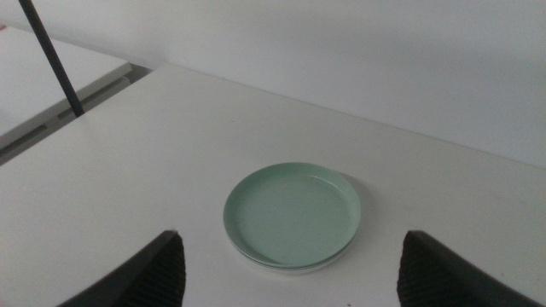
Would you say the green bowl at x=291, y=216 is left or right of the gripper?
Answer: The green bowl? right.
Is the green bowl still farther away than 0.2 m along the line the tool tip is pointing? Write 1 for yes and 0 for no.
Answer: 1
